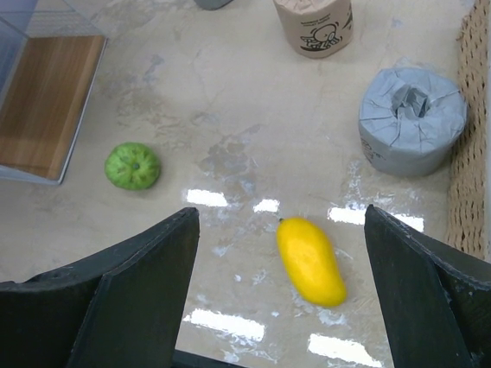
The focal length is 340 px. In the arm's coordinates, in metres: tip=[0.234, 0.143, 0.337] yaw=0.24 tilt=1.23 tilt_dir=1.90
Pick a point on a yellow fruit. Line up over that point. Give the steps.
Yellow fruit: at (306, 250)
Spot straight below the gripper: (343, 266)
Offset right in the image ≈ -0.038 m
Offset up in the image ≈ 0.017 m
Image right, in the arm's axes = (cos(yaw), sin(yaw)) = (cos(0.24), sin(0.24)) = (0.971, 0.238)
Image up, in the arm's axes = (-sin(yaw), cos(yaw)) = (-0.238, 0.971)
Move = offset right · image right + offset up · image up = -0.038 · (0.971, 0.238) + 0.017 · (-0.238, 0.971) = (-0.041, 0.007) m
New position = tip + move = (0.234, 0.143) + (-0.041, 0.007) = (0.193, 0.150) m
Distance to move = √((-0.041)² + 0.007²) = 0.042 m
Lined up before moving (within 0.02 m)? 0.042 ≥ 0.02, so no
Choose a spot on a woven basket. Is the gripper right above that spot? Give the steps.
Woven basket: at (485, 188)
Spot straight below the gripper: (343, 266)
Offset right in the image ≈ 0.136 m
Offset up in the image ≈ 0.051 m
Image right, in the arm's axes = (cos(yaw), sin(yaw)) = (cos(0.24), sin(0.24)) = (0.971, 0.238)
Image up, in the arm's axes = (-sin(yaw), cos(yaw)) = (-0.238, 0.971)
Move = offset right · image right + offset up · image up = 0.136 · (0.971, 0.238) + 0.051 · (-0.238, 0.971) = (0.120, 0.082) m
New position = tip + move = (0.234, 0.143) + (0.120, 0.082) = (0.354, 0.225) m
Distance to move = √(0.120² + 0.082²) = 0.145 m
Lined up (within 0.02 m)? 0.145 ≥ 0.02, so no
